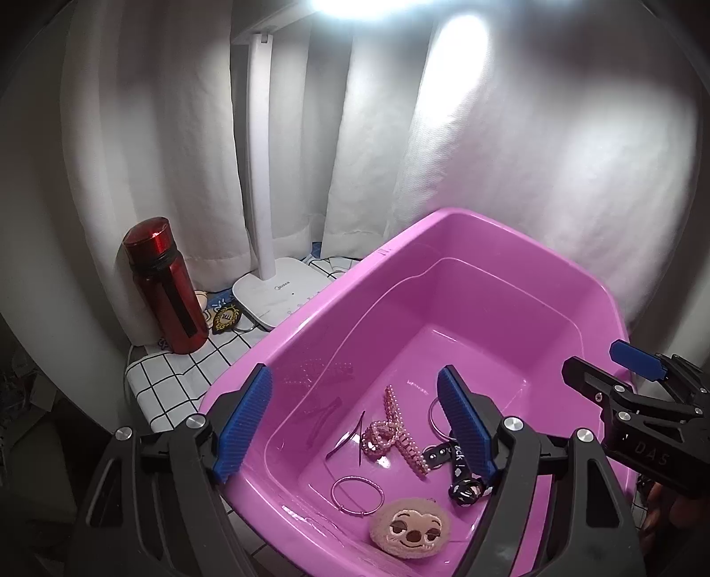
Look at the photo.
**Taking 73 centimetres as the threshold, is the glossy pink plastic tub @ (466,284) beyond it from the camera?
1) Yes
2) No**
2)

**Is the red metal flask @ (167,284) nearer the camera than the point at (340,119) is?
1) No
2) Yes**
2)

